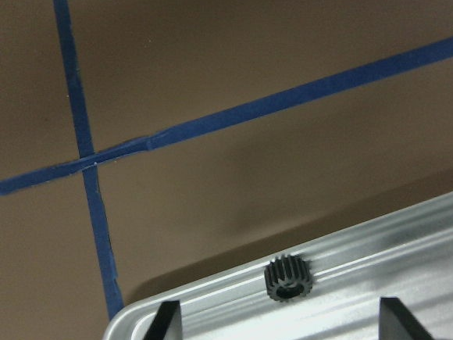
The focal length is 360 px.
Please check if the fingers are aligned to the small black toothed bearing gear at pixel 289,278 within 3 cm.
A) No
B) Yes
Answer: B) Yes
